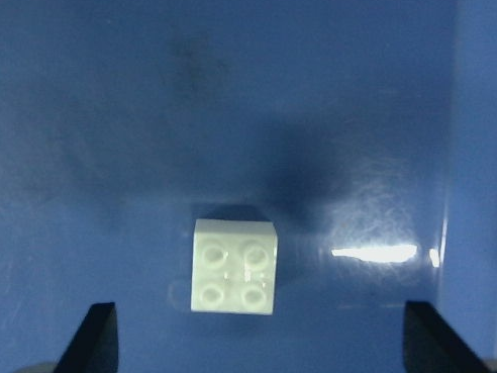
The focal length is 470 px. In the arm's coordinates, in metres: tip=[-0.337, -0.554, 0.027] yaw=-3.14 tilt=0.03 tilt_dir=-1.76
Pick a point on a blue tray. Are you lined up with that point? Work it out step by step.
Blue tray: pixel (129, 68)
Spot straight below the gripper: (258, 284)
Error right in the image ~ -0.049 m
Error up in the image ~ 0.085 m
Image right, in the arm's axes = (cos(yaw), sin(yaw)) = (cos(-3.14), sin(-3.14)) = (-1.000, -0.002)
Image up, in the arm's axes = (-sin(yaw), cos(yaw)) = (0.002, -1.000)
Move = error right * image right + error up * image up = -0.049 * (-1.000, -0.002) + 0.085 * (0.002, -1.000) = (0.049, -0.085) m
Target = tip + move = (-0.337, -0.554) + (0.049, -0.085) = (-0.288, -0.639) m
Length of the move = sqrt(0.049**2 + (-0.085)**2) = 0.098 m
Lined up (within 0.02 m)? 0.098 >= 0.02, so no
